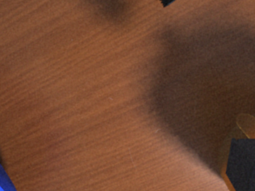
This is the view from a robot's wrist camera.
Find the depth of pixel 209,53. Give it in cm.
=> ~14.8 centimetres.
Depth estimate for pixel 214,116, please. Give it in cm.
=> ~16.8 centimetres.
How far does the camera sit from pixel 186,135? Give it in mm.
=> ~175 millimetres.
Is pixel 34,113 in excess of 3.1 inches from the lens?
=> Yep.
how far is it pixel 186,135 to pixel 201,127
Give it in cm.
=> ~1.4 centimetres.
